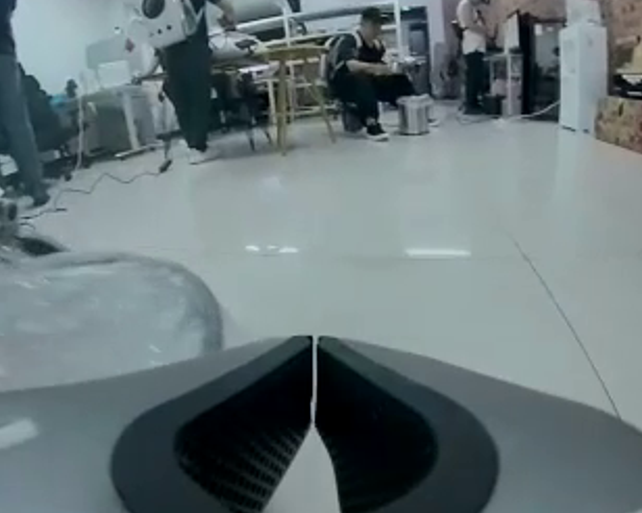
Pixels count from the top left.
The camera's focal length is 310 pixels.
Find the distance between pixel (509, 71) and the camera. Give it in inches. 114.8 inches.
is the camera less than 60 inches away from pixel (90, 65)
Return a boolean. False
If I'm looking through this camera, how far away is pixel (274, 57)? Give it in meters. 1.863 meters.
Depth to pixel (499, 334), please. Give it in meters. 0.473 meters.
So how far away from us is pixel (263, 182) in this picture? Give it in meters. 1.436 meters.
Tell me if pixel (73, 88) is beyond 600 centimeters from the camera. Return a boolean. False
